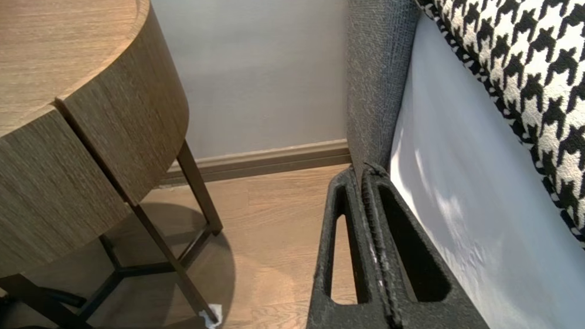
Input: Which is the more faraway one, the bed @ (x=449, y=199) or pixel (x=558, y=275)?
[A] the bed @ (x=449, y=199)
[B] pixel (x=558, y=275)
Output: [A] the bed @ (x=449, y=199)
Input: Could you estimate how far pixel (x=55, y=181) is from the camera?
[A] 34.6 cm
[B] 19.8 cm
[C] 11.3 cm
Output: [A] 34.6 cm
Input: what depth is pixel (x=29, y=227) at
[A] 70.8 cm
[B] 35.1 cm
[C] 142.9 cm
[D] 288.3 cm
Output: [B] 35.1 cm
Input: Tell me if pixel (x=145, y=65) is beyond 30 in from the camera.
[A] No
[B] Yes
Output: [A] No
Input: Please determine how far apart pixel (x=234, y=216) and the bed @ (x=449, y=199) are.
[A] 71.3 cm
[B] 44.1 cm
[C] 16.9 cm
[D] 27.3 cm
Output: [A] 71.3 cm
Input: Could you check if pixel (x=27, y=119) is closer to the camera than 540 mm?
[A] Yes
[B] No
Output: [A] Yes
